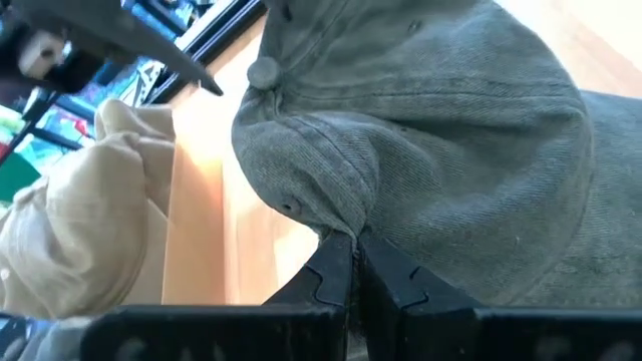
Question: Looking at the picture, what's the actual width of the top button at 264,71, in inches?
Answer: 0.5

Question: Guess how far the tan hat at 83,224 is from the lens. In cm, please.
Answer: 25.6

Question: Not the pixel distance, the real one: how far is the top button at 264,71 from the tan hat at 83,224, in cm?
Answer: 22.3

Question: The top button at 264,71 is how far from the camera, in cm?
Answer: 13.1

